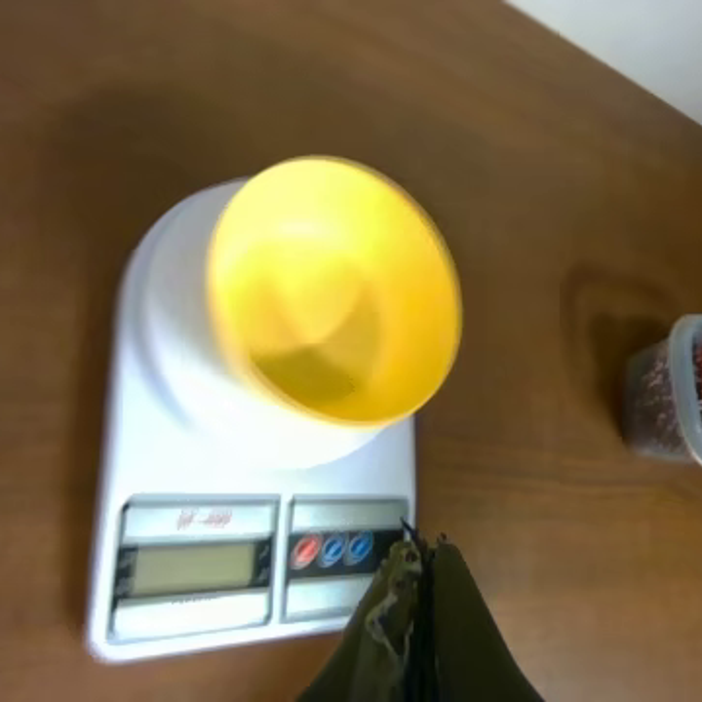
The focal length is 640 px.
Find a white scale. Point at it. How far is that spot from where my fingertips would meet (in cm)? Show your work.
Where the fingertips would meet: at (429, 575), depth ≈ 9.5 cm
White scale: at (254, 498), depth ≈ 29.0 cm
Ahead = object depth - fingertip depth = 29.0 - 9.5 = 19.5 cm
Right of the fingertips ≈ -8.2 cm
Down from the fingertips ≈ 3.3 cm
Straight-line distance = sqrt(ahead^2 + right^2 + down^2) = sqrt(19.5^2 + (-8.2)^2 + 3.3^2) = 21.4 cm
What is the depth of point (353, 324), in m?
0.321
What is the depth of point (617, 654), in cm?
43.9
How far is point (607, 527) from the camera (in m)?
0.466
